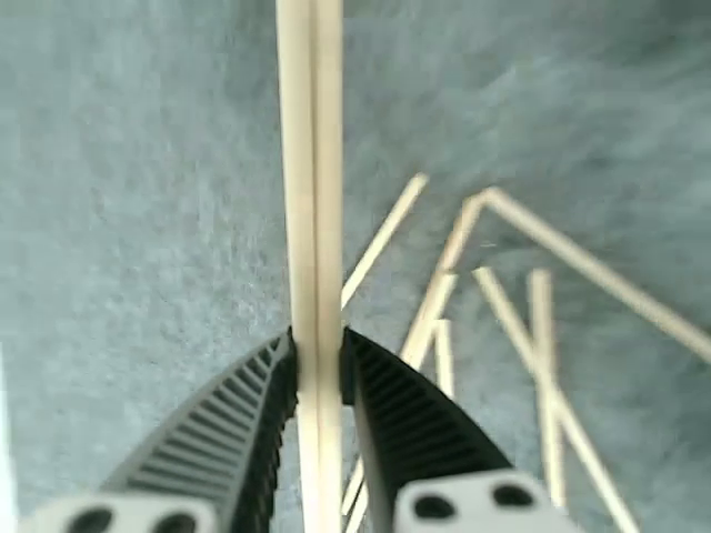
In terms of distance to the camera, which is greater: the spot at pixel (303,301) or the spot at pixel (544,82)?
Answer:
the spot at pixel (544,82)
In terms of distance to the camera, which is greater: the spot at pixel (403,212) or the spot at pixel (337,76)?
Answer:
the spot at pixel (403,212)
In terms of distance to the camera, which is greater: the spot at pixel (380,227) or the spot at pixel (322,376)?
Answer:
the spot at pixel (380,227)
Looking at this photo, what's the depth of the spot at pixel (203,279) (centimetres)?
Answer:
approximately 22.1 centimetres
